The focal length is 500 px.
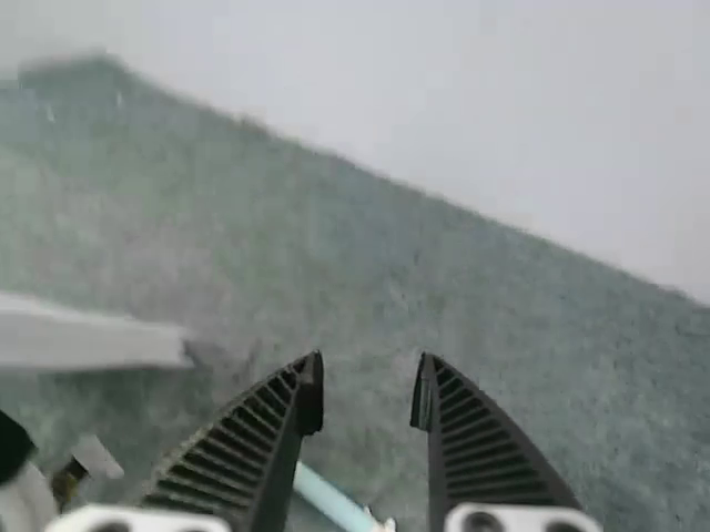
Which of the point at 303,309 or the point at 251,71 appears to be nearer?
the point at 303,309

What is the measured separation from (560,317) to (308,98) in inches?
12.93

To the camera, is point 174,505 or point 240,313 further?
point 240,313

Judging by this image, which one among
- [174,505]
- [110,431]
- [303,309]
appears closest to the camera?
[174,505]

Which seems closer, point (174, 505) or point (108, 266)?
point (174, 505)

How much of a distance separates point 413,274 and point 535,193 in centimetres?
13.7

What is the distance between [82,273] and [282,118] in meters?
0.264

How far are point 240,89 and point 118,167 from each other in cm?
15.6

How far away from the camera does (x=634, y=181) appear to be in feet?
1.359

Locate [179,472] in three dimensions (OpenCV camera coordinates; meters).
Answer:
(-0.032, 0.036, 0.087)

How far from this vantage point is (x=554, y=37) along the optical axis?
1.237ft

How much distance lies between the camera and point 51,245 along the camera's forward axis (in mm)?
416

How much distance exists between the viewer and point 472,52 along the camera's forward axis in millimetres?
415

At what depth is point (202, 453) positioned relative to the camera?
3.60 inches

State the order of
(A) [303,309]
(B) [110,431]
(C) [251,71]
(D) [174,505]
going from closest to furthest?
1. (D) [174,505]
2. (B) [110,431]
3. (A) [303,309]
4. (C) [251,71]

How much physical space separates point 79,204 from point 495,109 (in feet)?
1.257

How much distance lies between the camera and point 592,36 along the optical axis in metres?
0.364

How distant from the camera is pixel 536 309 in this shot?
17.00 inches

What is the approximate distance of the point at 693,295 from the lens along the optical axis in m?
0.462

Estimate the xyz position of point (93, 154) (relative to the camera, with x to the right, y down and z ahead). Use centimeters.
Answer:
(-28.1, -11.6, 51.9)

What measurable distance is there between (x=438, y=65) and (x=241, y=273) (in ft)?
0.810

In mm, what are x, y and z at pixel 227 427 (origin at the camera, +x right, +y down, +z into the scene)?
(-27, 32, 100)

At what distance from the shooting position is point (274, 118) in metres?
0.557
